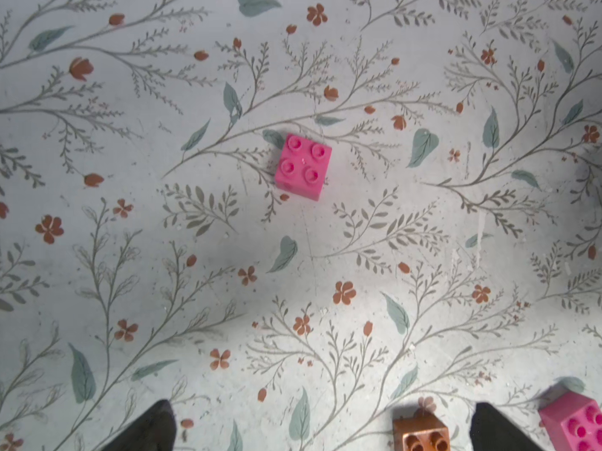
The in-plane displacement between the gripper axis and the pink brick located at <577, 435> amounts to 16.5 cm to the right and 10.0 cm down.
Along its own axes, the gripper should go toward the orange brick located at <422, 450> by 5.6 cm to the right and 9.4 cm down.
The forward offset of the orange brick located at <422, 450> from the gripper's fingertips along the gripper's axis is 4.6 cm.
The distance between the camera and the pink brick located at <577, 435> comes out to 19.2 cm.
